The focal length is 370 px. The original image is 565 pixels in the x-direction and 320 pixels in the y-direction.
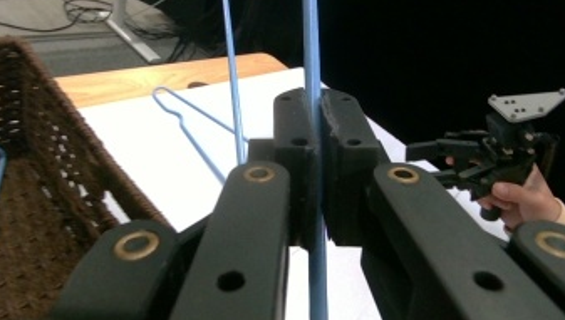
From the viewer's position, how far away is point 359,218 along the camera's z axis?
0.296ft

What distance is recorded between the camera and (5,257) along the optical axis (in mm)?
287

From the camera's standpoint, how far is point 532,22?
3.358 feet

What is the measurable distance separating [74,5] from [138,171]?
2.02 metres

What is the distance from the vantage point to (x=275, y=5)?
5.164ft

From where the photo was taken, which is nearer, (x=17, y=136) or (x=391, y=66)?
(x=17, y=136)

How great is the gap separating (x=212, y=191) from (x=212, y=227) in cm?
36.4

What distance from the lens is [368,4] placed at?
4.285 ft

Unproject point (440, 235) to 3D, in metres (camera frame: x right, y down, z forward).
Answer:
(0.027, 0.013, 0.061)

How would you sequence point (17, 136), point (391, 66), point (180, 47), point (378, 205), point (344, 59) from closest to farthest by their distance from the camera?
point (378, 205), point (17, 136), point (391, 66), point (344, 59), point (180, 47)

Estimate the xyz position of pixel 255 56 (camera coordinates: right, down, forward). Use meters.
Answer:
(-0.058, -0.226, 0.788)

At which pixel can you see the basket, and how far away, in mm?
(7, 103), 335 mm

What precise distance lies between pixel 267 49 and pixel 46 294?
1.55 metres

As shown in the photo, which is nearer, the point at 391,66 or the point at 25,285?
the point at 25,285

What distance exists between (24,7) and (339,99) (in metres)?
2.23

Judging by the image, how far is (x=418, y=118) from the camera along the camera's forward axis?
1.29m

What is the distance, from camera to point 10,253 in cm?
29.0

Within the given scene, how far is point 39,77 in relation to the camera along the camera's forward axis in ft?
0.97
